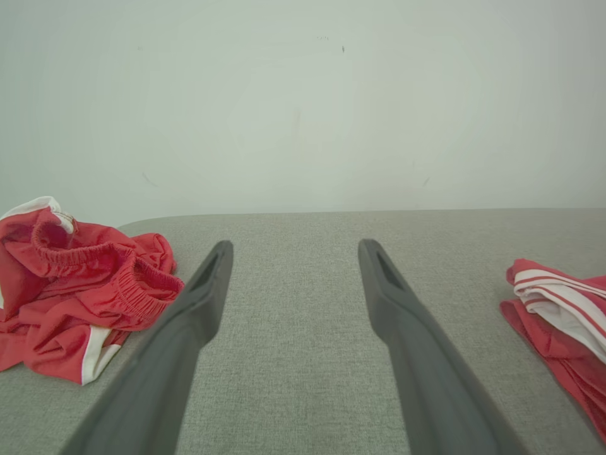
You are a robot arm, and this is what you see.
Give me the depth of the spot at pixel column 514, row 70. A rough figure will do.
57 cm
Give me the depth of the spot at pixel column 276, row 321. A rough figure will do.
27 cm
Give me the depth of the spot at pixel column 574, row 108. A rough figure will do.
60 cm
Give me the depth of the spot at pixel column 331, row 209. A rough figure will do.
66 cm
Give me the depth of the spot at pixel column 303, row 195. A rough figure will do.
65 cm
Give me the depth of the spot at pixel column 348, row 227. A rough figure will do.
43 cm
